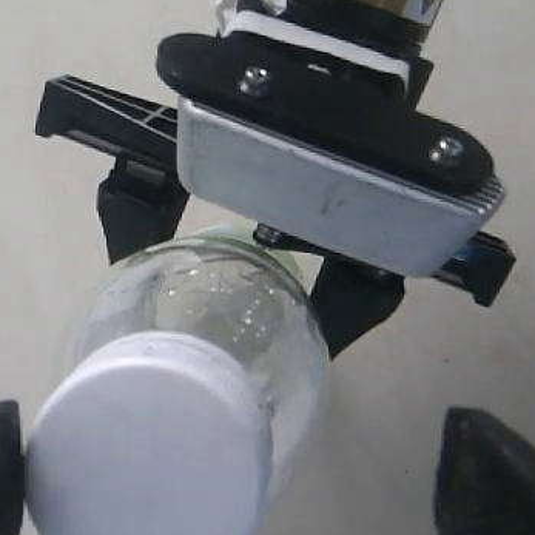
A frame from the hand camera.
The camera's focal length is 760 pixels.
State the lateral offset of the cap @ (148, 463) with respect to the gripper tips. left 14 millimetres
